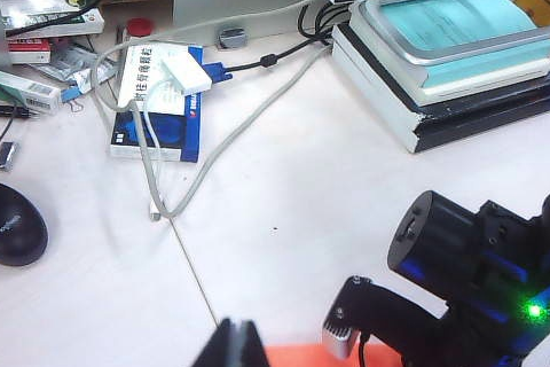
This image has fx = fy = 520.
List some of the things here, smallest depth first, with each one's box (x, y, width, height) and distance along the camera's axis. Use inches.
- blue and white box: [110, 42, 93, 120], 24.2 in
- small white box: [162, 52, 50, 44], 25.6 in

